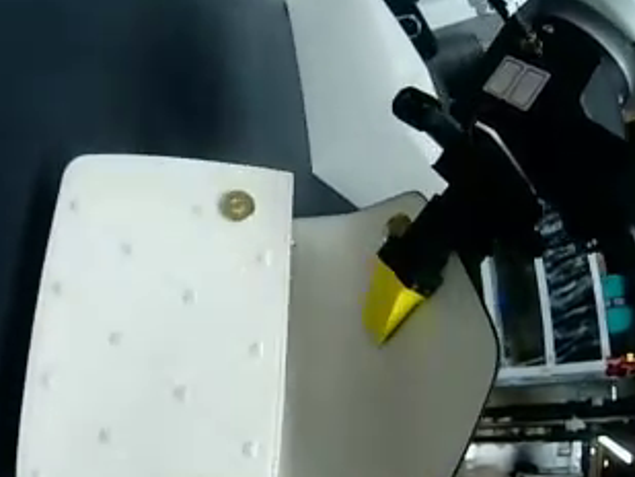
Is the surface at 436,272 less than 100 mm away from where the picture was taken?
no
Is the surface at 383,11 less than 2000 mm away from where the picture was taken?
yes
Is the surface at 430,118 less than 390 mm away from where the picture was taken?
yes
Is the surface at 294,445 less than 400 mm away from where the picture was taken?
yes
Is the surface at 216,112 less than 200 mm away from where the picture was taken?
no
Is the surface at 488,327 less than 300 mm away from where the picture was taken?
yes
